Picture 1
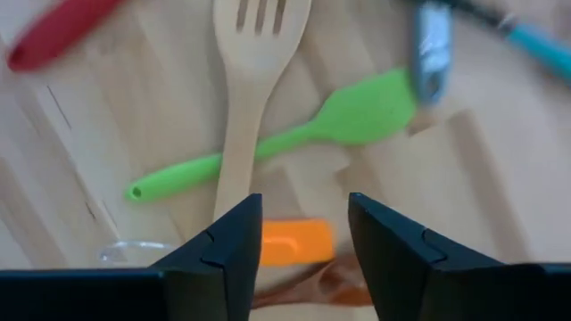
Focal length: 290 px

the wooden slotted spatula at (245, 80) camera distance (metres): 0.19
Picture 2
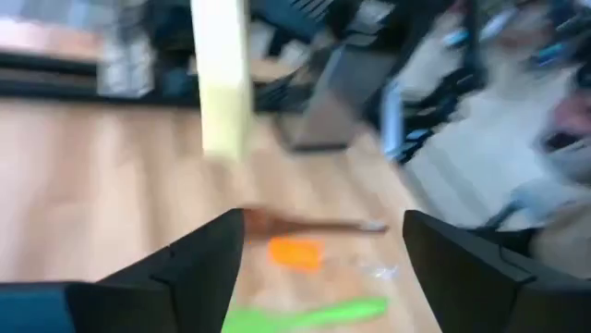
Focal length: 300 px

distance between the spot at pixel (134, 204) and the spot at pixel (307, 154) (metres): 0.25
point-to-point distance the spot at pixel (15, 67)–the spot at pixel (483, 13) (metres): 0.79
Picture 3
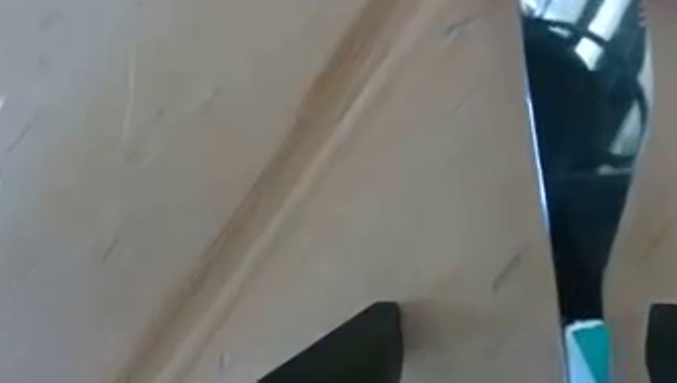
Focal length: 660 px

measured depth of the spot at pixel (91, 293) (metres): 0.10
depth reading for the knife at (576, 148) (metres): 0.08
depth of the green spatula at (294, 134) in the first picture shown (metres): 0.19
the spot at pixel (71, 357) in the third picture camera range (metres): 0.11
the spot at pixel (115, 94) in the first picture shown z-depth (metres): 0.19
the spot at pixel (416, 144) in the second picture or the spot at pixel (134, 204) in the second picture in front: spot at pixel (134, 204) in the second picture
